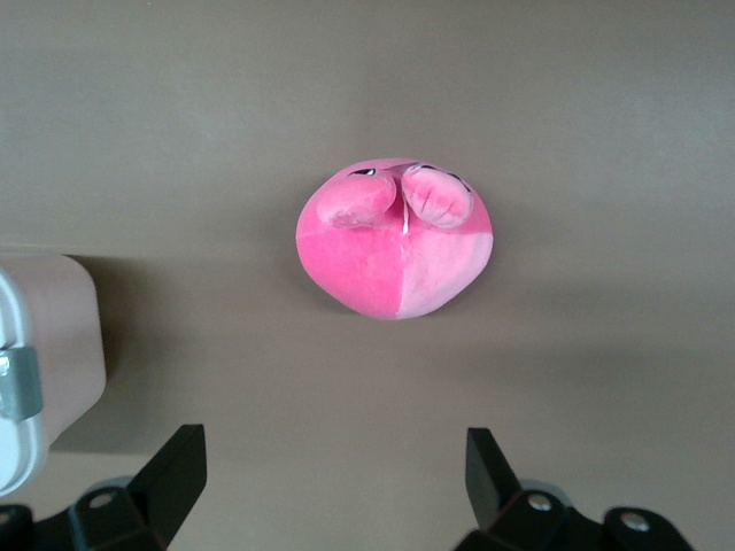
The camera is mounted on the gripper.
**Suppose the lid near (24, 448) is rotated so it points at the plush. Does it then point right or left in the camera's view?
A) left
B) right**
B)

**Turning the image 90 degrees clockwise, in which half would the lid land, top or bottom?
A) bottom
B) top**
B)

**In the camera view, which side of the grey clip, right or left, faces away from the gripper?
A) right
B) left**
B)

**To swap the places of the grey clip and the plush, which way in the image must the grey clip move, left or right?
A) left
B) right**
B)

**Counting pixel rows from the top of the image, which of the plush or the grey clip has the lower row index?
A) the plush
B) the grey clip**
A)

